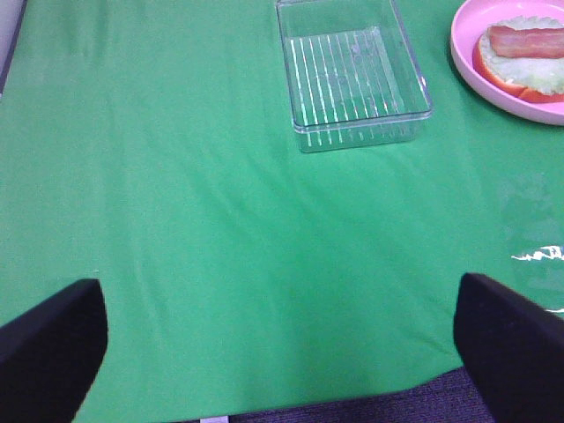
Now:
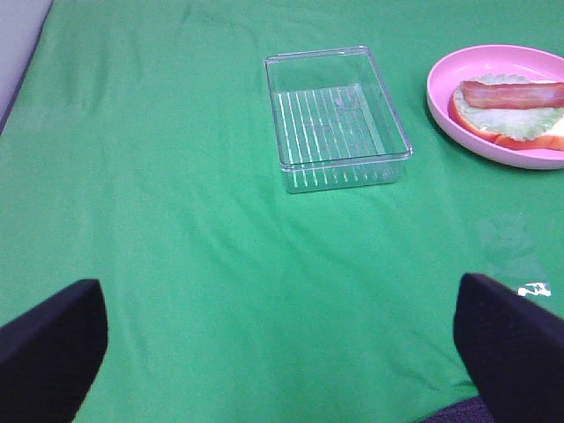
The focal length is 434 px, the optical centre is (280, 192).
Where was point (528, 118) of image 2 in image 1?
[558, 69]
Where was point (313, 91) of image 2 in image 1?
[327, 36]
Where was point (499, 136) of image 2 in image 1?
[525, 89]
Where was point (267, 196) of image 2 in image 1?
[280, 156]
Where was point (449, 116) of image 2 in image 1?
[474, 67]
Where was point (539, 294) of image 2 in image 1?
[555, 258]
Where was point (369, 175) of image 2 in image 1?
[387, 134]
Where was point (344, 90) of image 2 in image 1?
[361, 34]
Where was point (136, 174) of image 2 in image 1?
[145, 132]
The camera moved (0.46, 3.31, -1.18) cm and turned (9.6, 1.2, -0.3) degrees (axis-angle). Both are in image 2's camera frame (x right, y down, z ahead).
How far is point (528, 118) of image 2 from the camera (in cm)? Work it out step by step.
Match in image 1: (558, 69)
Lens distortion: small
Corrected for the turn = (558, 69) rotated by (-9.6, -1.2, 0.3) degrees = (537, 147)
Shift in y = 147 - 118 = 29 px
Pixels from centre = 147 - 192 = -45 px
Depth = (focal length × move down - pixels from centre × move ahead) / shift = (434 × 3.31 - (-45) × (-1.18)) / 29 = (1436.54 - 53.1) / 29 = 1383.44 / 29 = 47.7 cm
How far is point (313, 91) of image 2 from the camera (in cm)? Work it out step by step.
Match in image 1: (327, 36)
Lens distortion: small
Corrected for the turn = (327, 36) rotated by (-9.6, -1.2, 0.3) degrees = (317, 115)
Shift in y = 115 - 91 = 24 px
Pixels from centre = 115 - 192 = -77 px
Depth = (focal length × move down - pixels from centre × move ahead) / shift = (434 × 3.31 - (-77) × (-1.18)) / 24 = (1436.54 - 90.86) / 24 = 1345.68 / 24 = 56.1 cm
